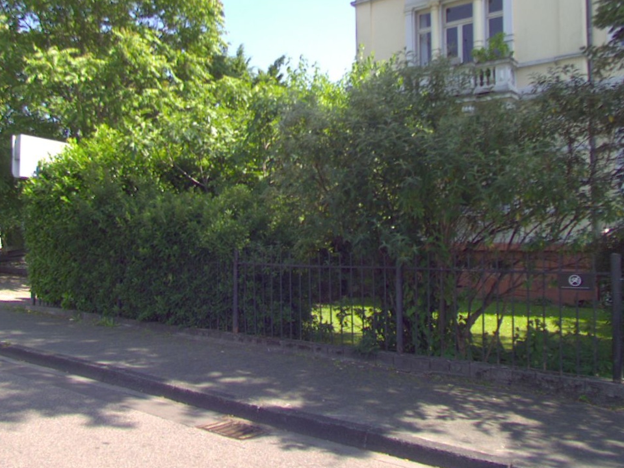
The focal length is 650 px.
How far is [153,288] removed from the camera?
30.0ft

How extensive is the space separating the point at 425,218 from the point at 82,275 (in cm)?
572

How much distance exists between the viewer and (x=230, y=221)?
906cm

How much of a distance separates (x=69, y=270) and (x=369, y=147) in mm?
5764

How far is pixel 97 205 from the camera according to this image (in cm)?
961

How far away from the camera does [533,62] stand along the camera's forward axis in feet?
57.0

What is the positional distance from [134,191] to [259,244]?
3.12 meters

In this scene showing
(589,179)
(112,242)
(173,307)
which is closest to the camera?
(589,179)

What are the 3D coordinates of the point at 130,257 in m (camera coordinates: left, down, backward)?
(2.72, 0.35, -9.49)

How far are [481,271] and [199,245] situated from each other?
146 inches

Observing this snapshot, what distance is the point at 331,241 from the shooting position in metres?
8.40

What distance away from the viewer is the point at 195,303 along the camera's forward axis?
8.79 metres

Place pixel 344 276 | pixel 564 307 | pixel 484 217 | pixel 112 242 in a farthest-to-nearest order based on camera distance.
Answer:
pixel 564 307, pixel 112 242, pixel 344 276, pixel 484 217

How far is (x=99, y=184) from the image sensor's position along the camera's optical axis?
9727mm

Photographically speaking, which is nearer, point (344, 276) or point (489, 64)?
point (344, 276)

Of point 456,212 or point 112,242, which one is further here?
point 112,242

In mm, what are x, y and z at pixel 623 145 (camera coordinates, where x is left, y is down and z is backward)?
(-3670, -1043, -8242)

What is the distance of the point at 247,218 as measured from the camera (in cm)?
929

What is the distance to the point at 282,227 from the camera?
8.98 metres

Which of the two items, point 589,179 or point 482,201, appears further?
point 482,201

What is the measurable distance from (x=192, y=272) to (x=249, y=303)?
1056mm

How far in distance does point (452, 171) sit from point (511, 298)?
1926 mm

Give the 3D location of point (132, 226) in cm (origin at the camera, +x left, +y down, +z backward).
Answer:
(264, -10, -929)
